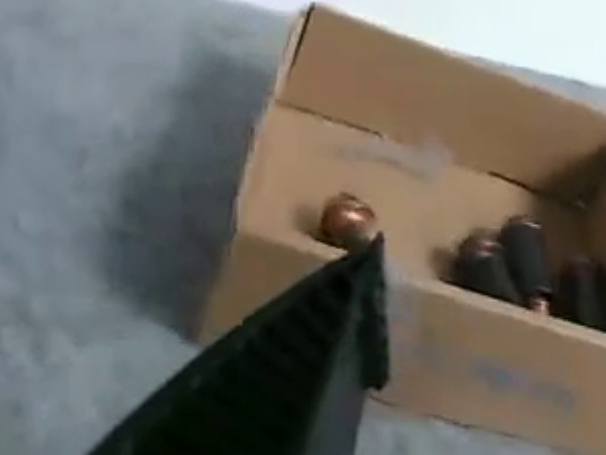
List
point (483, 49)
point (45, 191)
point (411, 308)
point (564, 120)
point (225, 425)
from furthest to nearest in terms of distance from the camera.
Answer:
1. point (483, 49)
2. point (564, 120)
3. point (45, 191)
4. point (411, 308)
5. point (225, 425)

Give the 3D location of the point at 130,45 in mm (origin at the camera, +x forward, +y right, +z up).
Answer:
(413, -76, 81)

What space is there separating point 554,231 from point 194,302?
0.552 ft

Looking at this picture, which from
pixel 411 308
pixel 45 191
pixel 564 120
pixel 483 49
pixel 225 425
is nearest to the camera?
pixel 225 425

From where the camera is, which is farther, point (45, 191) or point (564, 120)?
point (564, 120)

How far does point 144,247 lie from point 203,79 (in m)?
0.118

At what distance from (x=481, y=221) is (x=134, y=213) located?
14.4cm

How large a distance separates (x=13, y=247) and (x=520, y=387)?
162 millimetres

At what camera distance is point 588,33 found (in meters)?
0.512

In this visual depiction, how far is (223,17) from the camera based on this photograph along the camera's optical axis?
461 mm

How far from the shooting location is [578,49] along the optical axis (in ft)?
1.703

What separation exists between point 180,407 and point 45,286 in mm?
200

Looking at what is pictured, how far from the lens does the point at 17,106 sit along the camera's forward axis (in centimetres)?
35.5

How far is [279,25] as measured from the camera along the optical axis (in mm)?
473

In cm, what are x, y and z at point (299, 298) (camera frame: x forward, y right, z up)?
(11.9, 0.0, -0.9)

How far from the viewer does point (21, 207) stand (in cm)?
31.4

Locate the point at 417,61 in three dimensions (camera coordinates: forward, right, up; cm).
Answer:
(38.0, 4.8, 7.0)

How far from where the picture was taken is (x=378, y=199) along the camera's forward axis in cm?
37.3

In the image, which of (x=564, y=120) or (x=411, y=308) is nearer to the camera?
(x=411, y=308)

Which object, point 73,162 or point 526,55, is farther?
point 526,55

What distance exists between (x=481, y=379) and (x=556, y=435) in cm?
3.5

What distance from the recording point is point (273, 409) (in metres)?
0.102

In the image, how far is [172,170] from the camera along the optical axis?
1.160ft
